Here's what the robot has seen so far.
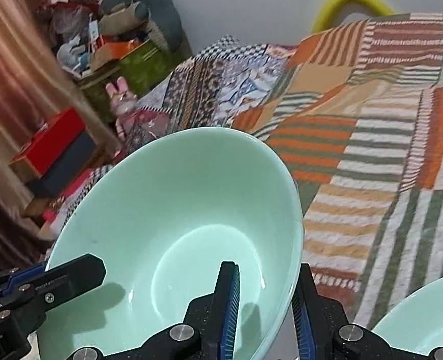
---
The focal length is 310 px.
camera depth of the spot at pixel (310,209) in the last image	31 cm
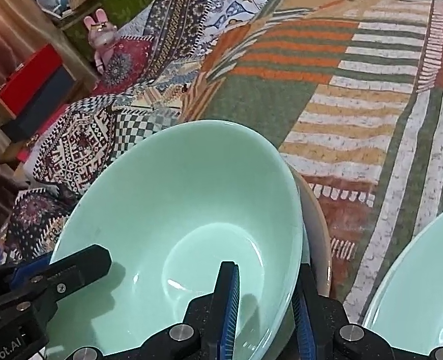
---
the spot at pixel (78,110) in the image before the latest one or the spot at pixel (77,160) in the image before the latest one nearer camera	The spot at pixel (77,160) in the image before the latest one
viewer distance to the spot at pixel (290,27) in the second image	33 cm
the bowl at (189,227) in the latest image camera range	18 cm
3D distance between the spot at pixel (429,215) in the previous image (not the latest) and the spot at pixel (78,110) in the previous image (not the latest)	171 cm
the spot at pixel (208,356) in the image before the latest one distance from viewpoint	7 cm
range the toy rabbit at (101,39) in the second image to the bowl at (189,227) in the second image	88 cm
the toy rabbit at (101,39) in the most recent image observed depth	84 cm
